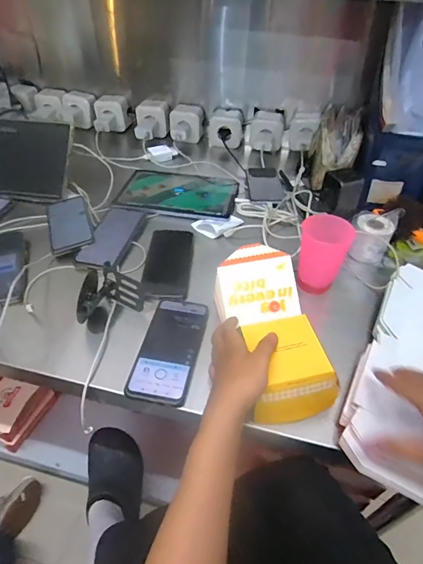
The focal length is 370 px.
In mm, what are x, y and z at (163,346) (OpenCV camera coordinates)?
(-68, 91, 524)

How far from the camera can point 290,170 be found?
3.846 ft

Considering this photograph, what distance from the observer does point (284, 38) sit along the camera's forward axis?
1587 mm

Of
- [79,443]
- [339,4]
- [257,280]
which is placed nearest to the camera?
[257,280]

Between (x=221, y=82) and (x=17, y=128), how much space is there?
1250mm

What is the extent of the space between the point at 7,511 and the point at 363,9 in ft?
6.192

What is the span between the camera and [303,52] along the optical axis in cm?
148.3

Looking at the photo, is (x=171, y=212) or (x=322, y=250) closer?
(x=322, y=250)

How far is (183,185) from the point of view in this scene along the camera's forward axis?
2.931 ft

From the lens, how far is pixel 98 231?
28.40 inches

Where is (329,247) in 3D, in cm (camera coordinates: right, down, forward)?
(18.8, -5.5, 58.9)

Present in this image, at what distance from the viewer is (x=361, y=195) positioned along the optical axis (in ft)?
2.743

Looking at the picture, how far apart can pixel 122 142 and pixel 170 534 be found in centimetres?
112.7

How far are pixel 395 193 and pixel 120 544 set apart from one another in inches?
34.36

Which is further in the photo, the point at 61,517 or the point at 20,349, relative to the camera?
the point at 61,517

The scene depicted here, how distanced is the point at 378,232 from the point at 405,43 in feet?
1.374

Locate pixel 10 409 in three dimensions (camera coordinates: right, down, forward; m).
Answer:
(-0.609, 0.386, 1.122)

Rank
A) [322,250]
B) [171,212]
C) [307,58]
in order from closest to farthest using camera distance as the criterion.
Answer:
[322,250], [171,212], [307,58]

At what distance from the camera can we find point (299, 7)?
1.459 metres

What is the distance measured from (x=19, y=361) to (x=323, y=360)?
455mm

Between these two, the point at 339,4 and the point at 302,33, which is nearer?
the point at 339,4

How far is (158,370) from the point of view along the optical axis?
49.3cm

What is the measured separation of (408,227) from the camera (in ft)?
2.684
